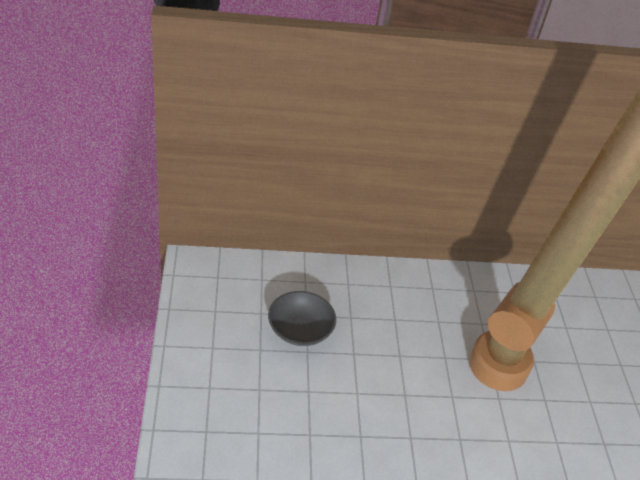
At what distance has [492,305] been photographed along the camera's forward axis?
1.09 meters

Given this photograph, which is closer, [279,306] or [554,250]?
[554,250]

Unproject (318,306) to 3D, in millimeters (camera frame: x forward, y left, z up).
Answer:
(1034, 2, -87)

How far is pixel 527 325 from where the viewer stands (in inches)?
35.40

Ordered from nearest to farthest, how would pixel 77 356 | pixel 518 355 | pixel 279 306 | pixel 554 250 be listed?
pixel 554 250
pixel 518 355
pixel 279 306
pixel 77 356

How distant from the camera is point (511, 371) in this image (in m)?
0.97

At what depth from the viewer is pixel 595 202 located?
2.531 ft

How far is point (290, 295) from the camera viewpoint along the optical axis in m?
1.03

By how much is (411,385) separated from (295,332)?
16.1cm

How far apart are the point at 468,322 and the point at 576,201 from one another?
1.036 feet

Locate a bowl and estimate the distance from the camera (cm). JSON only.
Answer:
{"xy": [302, 318], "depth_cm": 102.9}

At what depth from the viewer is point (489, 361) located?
3.198 ft

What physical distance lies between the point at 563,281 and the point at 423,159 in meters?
0.25

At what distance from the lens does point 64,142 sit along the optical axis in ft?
8.50

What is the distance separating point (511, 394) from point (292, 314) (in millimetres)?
295

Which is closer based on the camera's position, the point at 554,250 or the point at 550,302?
the point at 554,250

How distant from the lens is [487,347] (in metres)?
0.99

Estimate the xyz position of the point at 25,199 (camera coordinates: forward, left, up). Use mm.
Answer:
(2382, 890, 122)
